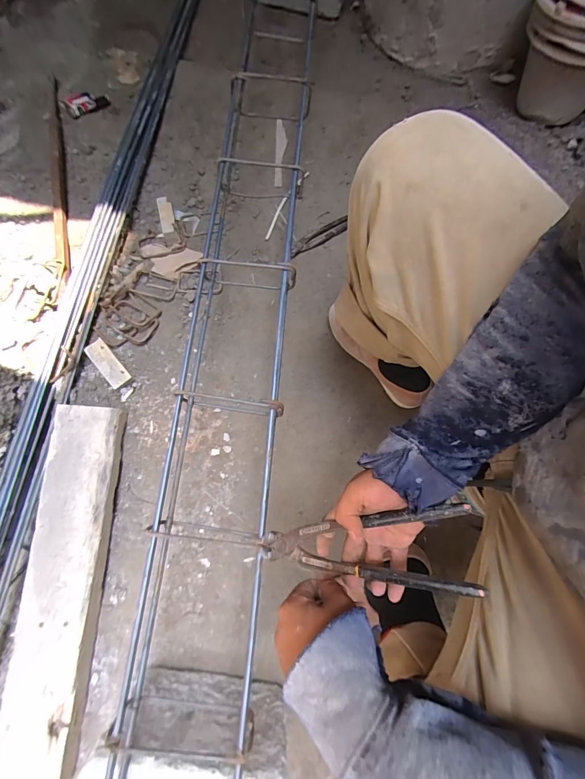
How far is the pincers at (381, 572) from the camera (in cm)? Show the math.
Edge pixels: (261, 541), (471, 513)
Physical span ≈ 21.1 cm
Span in the image = √((471 − 261)² + (541 − 513)²) = 212 px
Focal length ≈ 340 px
Depth = focal length × physical span / span in the image = 340 × 21.1 / 212 = 33.8 cm
